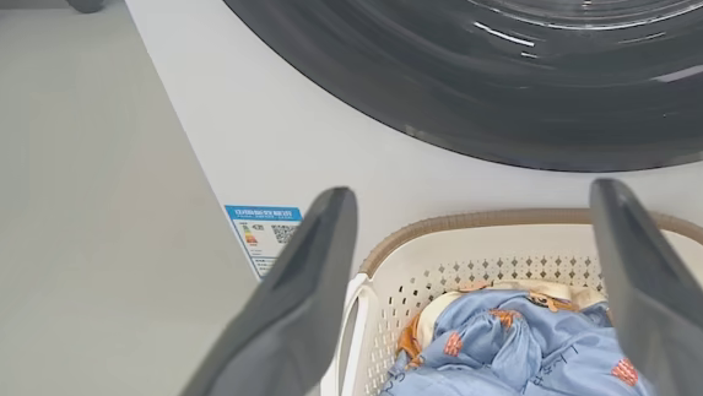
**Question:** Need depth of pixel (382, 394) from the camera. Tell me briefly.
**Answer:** Estimated at 45.9 centimetres.

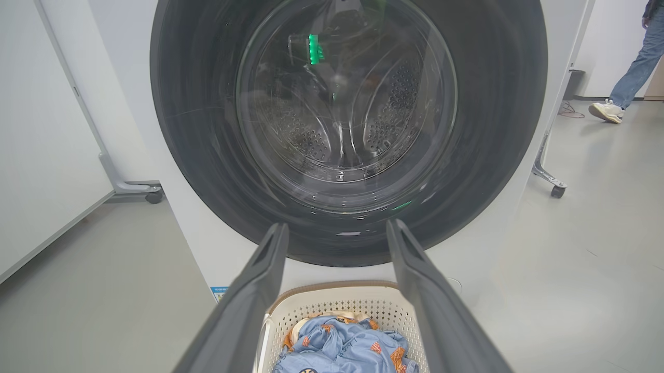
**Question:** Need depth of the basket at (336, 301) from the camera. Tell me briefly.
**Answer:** Estimated at 53.2 centimetres.

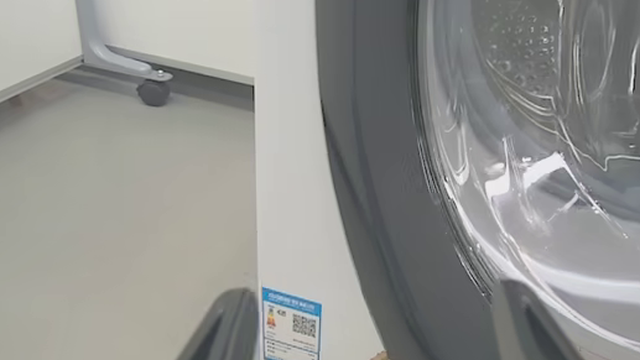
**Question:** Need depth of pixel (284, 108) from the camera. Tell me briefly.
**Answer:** Estimated at 51.7 centimetres.

